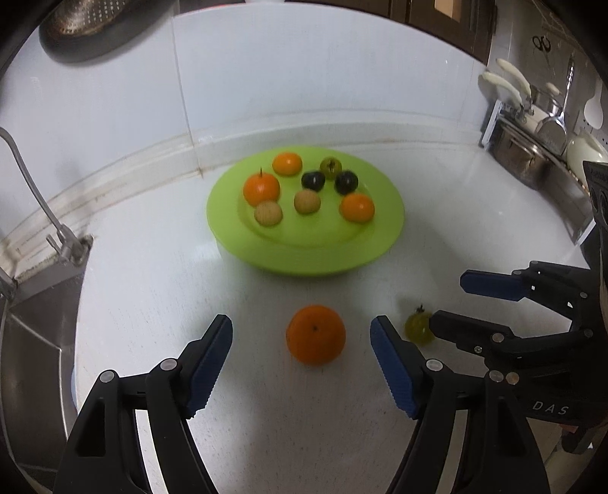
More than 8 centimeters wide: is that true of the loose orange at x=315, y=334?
No

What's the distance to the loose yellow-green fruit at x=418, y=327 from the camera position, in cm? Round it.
15 centimeters

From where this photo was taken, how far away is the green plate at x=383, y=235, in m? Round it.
0.22 meters

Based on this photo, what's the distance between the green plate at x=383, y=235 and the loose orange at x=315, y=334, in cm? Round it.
12 centimeters

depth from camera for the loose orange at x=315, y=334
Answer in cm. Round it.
14 centimeters

